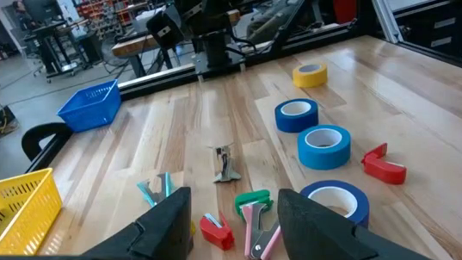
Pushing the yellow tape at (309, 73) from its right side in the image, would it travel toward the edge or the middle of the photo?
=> the middle
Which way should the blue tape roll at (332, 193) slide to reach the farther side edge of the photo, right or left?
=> left
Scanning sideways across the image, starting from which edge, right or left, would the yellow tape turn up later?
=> left
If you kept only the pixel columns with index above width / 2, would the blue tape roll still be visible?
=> yes
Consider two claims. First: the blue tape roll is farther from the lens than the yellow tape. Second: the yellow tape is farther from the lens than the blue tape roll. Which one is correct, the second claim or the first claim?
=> the second claim
